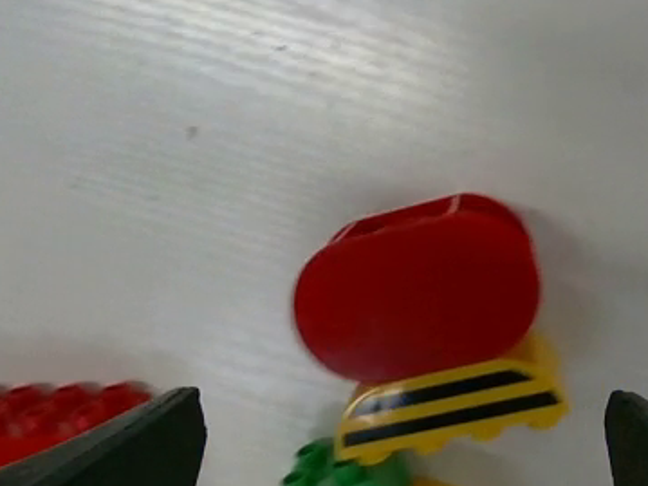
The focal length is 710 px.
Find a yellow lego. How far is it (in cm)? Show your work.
Position in the image: (419, 412)
Edge pixels: (337, 432), (558, 375)
Apparent size = sqrt((558 - 337)**2 + (432 - 375)**2) = 228 px
Physical size ~ 6.0 cm
Depth = focal length * physical size / apparent size = 710 * 6.0 / 228 = 18.7 cm
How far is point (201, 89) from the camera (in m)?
0.20
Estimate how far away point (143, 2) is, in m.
0.19
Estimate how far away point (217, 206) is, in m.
0.20
